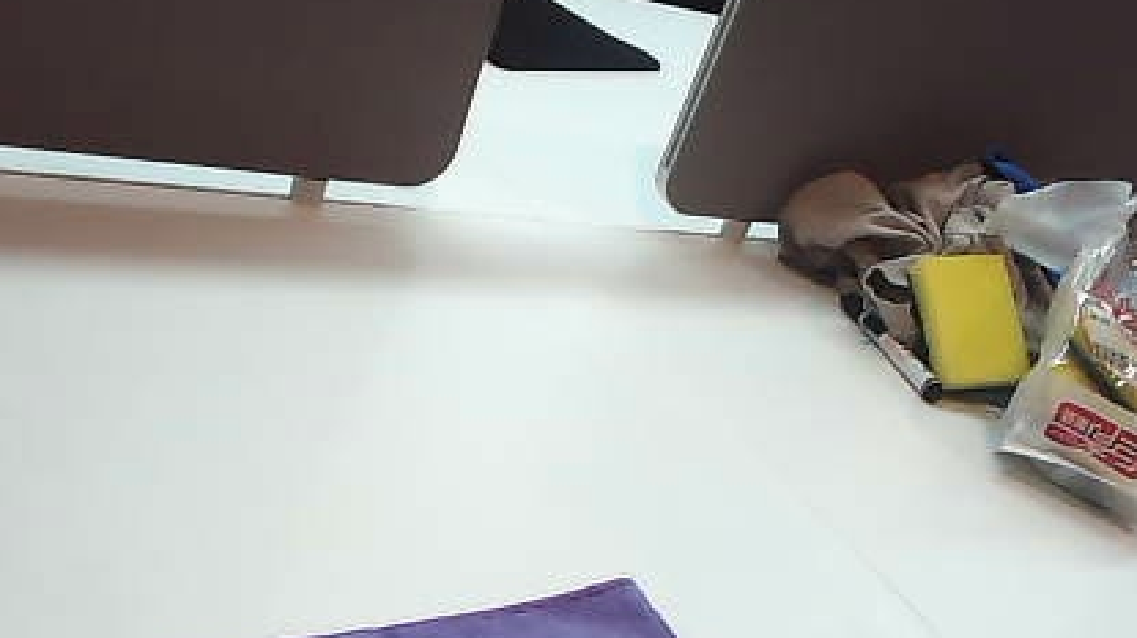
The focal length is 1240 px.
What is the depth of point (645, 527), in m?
0.677
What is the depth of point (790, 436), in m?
0.823
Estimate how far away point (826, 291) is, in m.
1.060
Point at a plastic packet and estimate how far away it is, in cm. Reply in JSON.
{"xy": [1102, 414], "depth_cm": 85.5}
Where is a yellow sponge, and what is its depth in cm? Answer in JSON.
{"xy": [971, 319], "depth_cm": 95.0}
